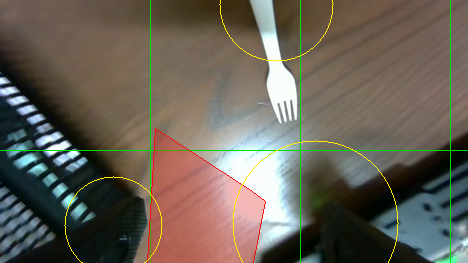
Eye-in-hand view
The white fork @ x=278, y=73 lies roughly 7 inches from the fingertips.
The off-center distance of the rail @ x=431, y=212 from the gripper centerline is 7 inches to the right.
